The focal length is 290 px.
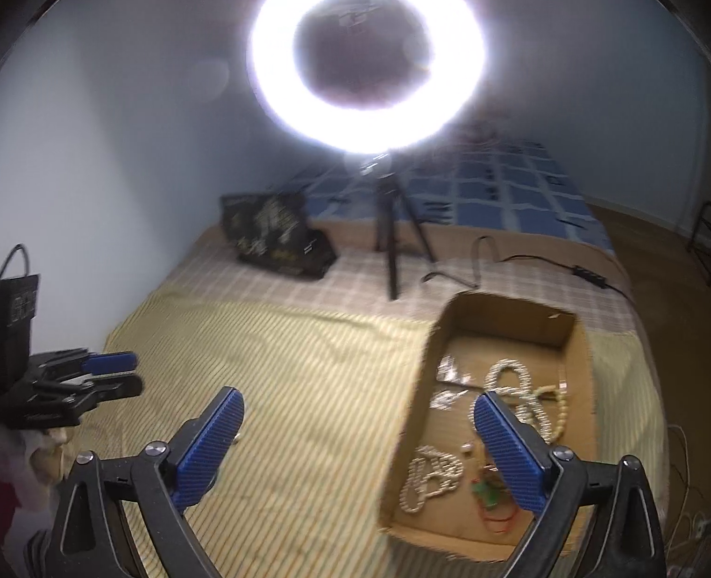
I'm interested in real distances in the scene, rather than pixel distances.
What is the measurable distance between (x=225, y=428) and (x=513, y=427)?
10.2 cm

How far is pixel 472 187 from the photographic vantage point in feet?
2.38

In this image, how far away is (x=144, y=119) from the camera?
1.472 ft

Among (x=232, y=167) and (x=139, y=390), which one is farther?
(x=232, y=167)

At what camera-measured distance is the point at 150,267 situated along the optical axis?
564 millimetres

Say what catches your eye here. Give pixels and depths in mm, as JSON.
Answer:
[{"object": "cardboard box", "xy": [583, 369], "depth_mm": 221}]

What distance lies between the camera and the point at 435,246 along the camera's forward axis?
19.90 inches

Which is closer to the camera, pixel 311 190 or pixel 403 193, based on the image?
pixel 403 193

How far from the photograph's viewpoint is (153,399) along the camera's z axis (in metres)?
0.34

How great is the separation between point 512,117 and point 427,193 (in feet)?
3.19

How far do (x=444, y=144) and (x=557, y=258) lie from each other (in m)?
0.74

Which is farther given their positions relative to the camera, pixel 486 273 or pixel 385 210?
pixel 486 273

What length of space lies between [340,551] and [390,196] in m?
0.42

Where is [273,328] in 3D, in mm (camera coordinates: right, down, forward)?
(-122, 57, 415)

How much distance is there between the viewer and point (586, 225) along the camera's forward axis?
0.52m

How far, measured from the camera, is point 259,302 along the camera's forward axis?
0.47 metres

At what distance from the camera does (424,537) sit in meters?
0.17

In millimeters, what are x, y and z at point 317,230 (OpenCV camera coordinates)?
(-61, -94, 456)
